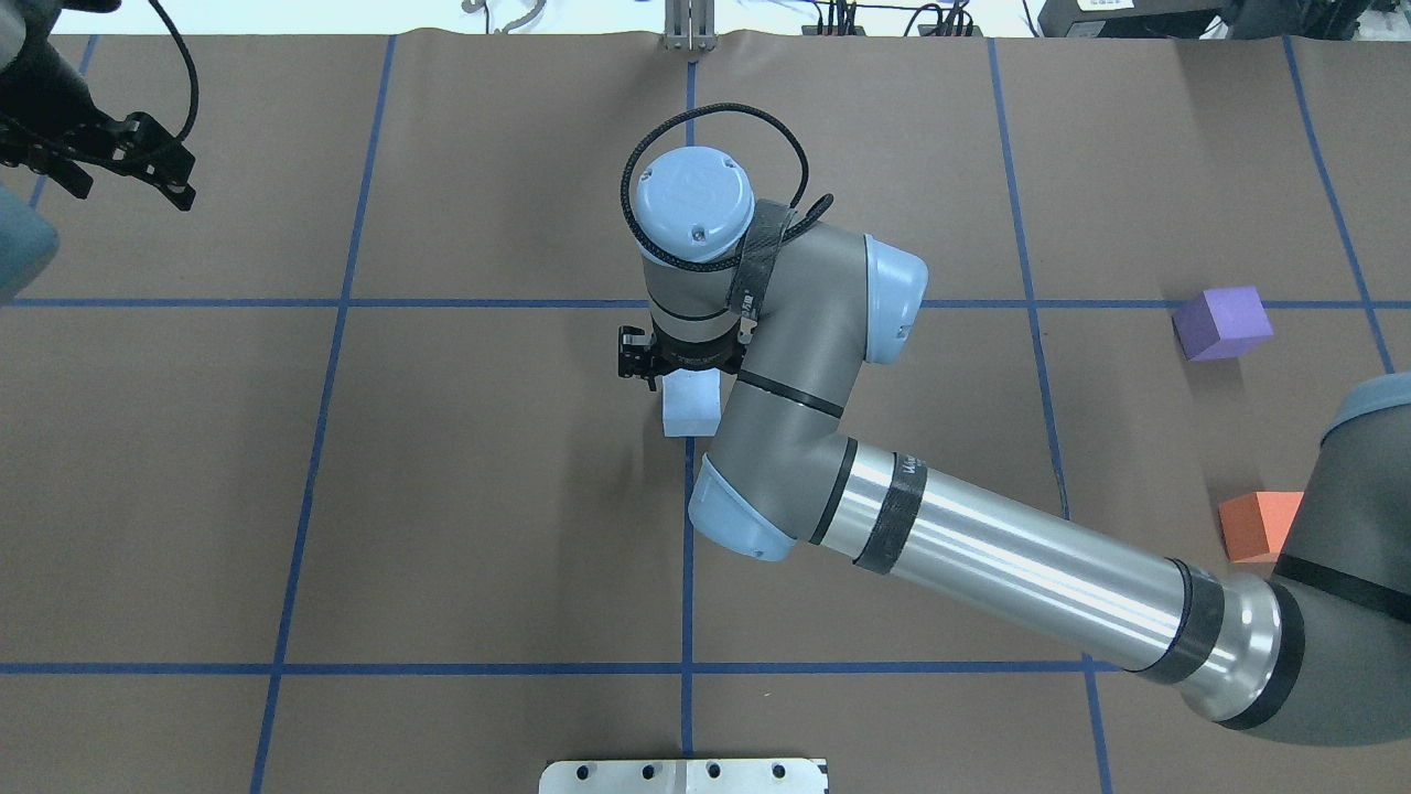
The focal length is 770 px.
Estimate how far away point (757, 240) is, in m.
0.486
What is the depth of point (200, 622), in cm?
76.2
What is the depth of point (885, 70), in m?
1.026
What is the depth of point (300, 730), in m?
0.734
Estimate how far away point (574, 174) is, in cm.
96.5
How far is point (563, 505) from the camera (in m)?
0.815
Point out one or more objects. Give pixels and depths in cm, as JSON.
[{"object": "purple foam block", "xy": [1218, 322], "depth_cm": 83.2}, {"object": "aluminium frame post", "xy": [689, 24], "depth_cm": 99.2}]
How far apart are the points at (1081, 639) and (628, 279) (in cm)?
61.6
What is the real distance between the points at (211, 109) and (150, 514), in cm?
53.0
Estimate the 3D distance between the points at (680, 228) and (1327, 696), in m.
0.462
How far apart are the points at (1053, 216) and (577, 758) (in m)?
0.811
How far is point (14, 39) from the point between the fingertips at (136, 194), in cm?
18.3
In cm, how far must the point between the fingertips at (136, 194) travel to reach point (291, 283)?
23.6
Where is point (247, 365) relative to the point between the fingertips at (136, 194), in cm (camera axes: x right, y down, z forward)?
-1.9, 14.0, 19.3
